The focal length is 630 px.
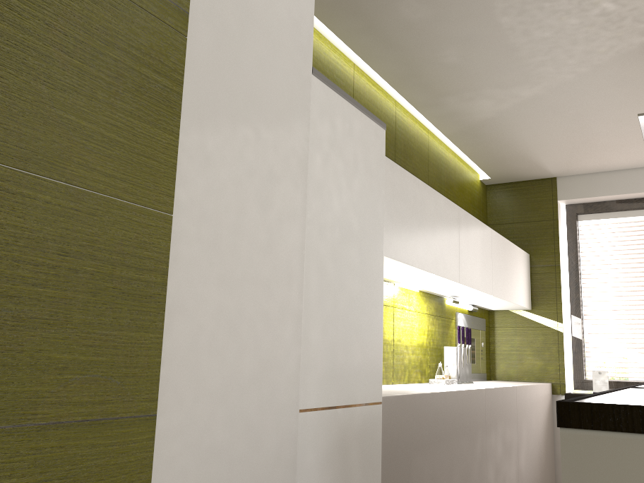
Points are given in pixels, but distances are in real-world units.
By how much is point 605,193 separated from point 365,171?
3215 mm

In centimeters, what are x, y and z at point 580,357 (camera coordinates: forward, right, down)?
(474, 196, 88)

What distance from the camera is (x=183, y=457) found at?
1.33m

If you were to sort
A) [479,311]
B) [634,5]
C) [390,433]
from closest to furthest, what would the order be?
[390,433]
[634,5]
[479,311]

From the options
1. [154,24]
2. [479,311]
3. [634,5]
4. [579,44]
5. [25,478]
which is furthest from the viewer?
[479,311]

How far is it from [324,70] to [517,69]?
3.27 feet

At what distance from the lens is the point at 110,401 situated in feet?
3.84

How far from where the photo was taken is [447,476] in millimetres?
2667

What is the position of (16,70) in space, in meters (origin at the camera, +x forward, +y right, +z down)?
(1.05, -0.51, -0.29)

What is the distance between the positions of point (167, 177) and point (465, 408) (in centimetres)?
209

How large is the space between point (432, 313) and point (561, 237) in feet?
5.34

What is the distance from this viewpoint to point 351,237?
2.05 m

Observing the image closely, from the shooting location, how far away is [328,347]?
74.0 inches

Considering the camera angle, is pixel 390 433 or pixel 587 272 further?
pixel 587 272

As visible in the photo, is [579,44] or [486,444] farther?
[486,444]

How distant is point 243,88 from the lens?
160 cm

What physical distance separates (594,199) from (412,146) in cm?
185

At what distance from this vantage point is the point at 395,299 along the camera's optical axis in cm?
346

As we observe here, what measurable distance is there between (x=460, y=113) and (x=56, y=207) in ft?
9.82

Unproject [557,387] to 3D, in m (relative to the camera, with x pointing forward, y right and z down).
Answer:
(4.64, 1.75, 1.08)

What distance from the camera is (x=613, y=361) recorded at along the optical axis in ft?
15.3

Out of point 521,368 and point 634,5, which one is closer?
point 634,5

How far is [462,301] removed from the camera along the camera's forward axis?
14.2 feet
